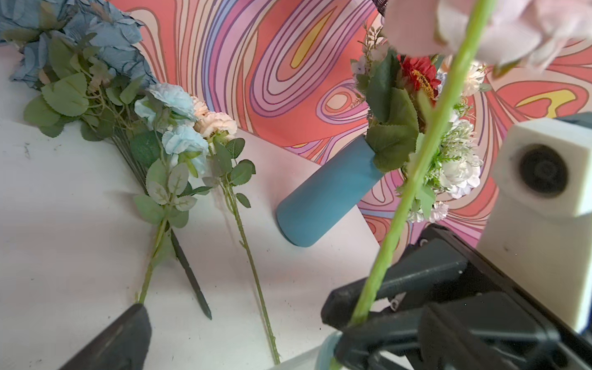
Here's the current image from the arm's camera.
Measured from the camera, the closer of point (268, 74) and point (485, 242) is point (485, 242).
Measured from the camera, the closer of point (238, 336) and point (326, 205) is point (238, 336).
Measured from the camera, the closer of point (25, 75) and point (485, 247) is point (485, 247).
The range from the camera to point (545, 199) is 12.3 centimetres.
The distance separating point (326, 205) and point (545, 199) is roughly 36.4 centimetres.
